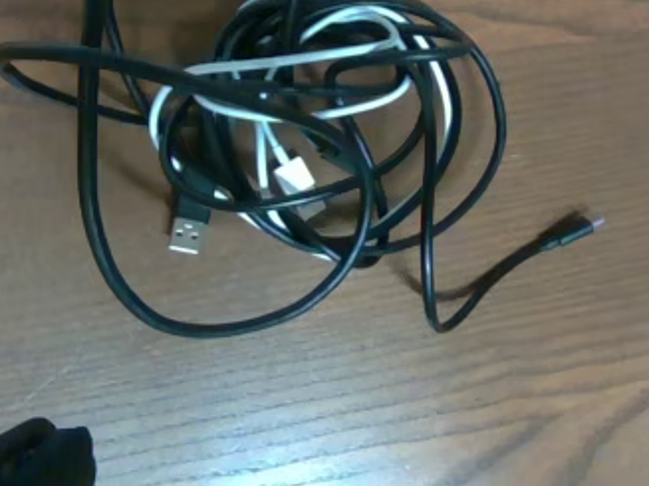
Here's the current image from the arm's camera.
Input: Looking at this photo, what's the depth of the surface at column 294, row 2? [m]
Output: 0.259 meters
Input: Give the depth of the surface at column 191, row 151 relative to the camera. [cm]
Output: 26.4 centimeters
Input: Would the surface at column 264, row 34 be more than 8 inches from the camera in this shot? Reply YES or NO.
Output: YES
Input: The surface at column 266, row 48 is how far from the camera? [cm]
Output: 27.4 centimeters
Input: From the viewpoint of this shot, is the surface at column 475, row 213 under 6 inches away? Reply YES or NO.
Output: NO
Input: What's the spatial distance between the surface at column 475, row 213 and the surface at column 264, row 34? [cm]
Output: 12.5 centimeters
